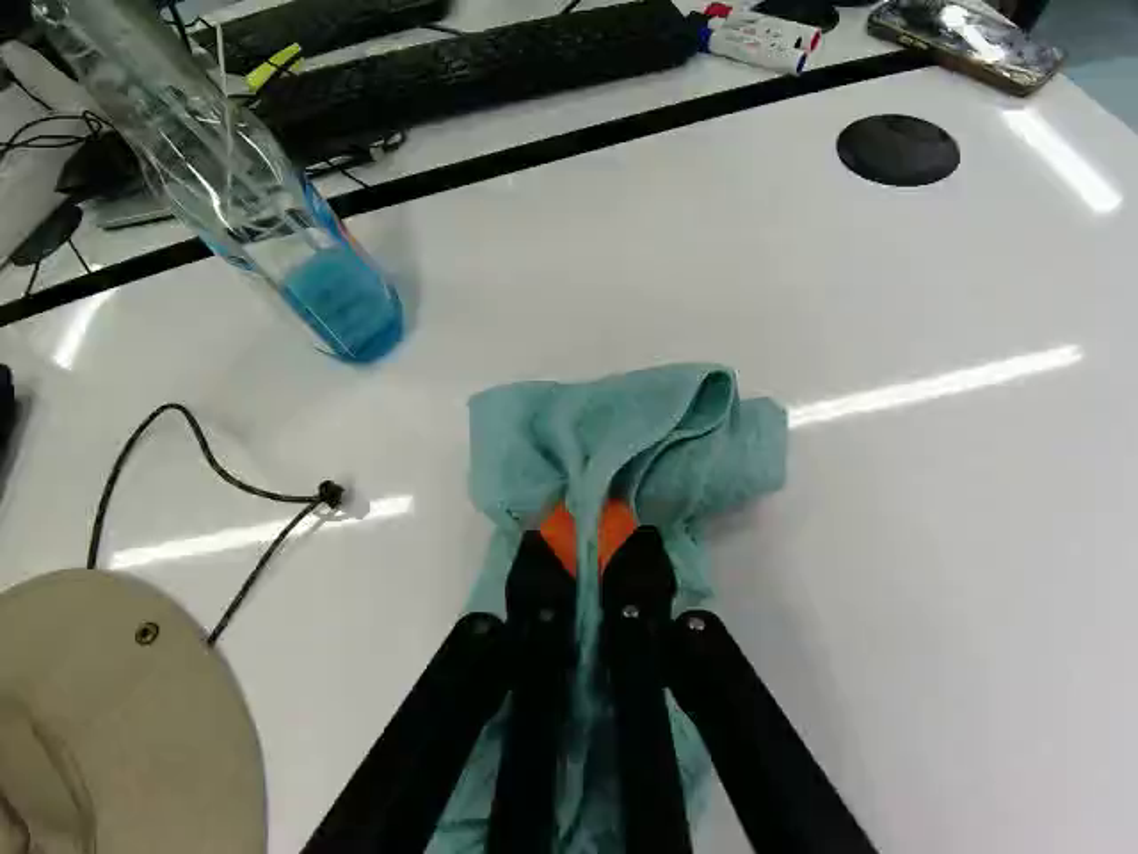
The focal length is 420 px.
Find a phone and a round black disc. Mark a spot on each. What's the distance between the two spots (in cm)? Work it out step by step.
Phone: at (969, 40), depth ≈ 35.8 cm
Round black disc: at (898, 150), depth ≈ 33.1 cm
Offset in the image plane ≈ 15.9 cm
Depth offset = 35.8 - 33.1 = 2.7 cm
Straight-line distance = sqrt(offset in the image plane^2 + depth offset^2) = sqrt(15.9^2 + 2.7^2) = 16.1 cm
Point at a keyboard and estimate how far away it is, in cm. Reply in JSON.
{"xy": [482, 80], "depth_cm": 40.0}
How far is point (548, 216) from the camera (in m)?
0.35
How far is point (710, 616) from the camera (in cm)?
12.5
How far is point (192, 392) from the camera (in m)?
0.32
